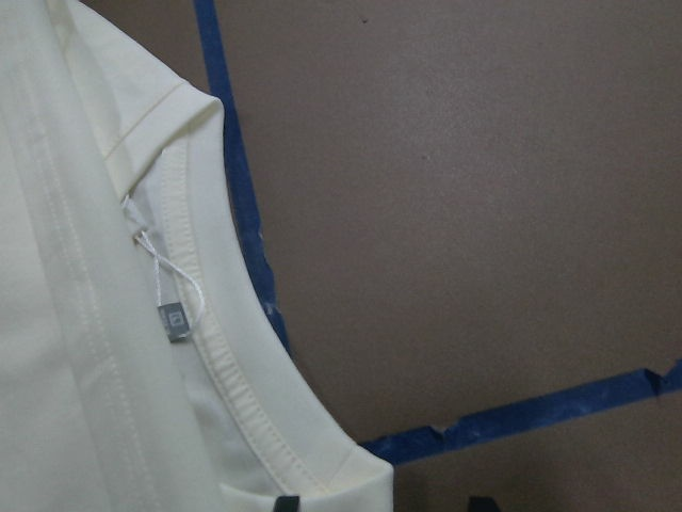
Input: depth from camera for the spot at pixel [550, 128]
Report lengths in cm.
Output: 21 cm
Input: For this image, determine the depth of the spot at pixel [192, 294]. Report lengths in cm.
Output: 20 cm
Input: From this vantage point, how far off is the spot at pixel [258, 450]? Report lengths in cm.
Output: 17 cm
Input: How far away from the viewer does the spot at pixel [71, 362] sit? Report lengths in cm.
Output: 19 cm
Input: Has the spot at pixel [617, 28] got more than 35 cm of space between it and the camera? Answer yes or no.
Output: No
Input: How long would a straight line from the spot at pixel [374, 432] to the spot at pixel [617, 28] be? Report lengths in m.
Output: 0.21 m
